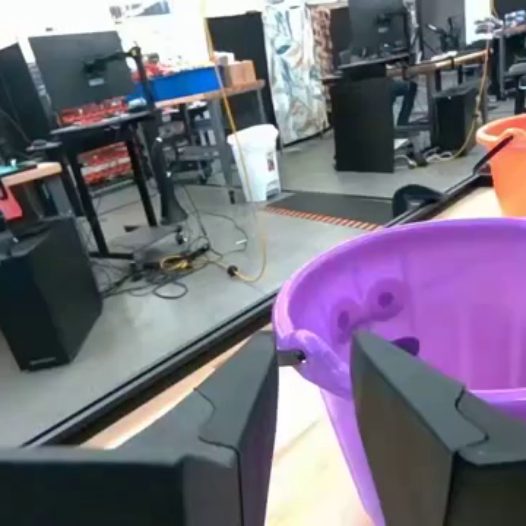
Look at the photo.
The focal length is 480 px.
Range to the purple basket located at (503, 336), in inches? -> 10.8
Tell me the sideways offset of the purple basket located at (503, 336) relative to the end effector. Use inches. Count left as positive. -> -4.9
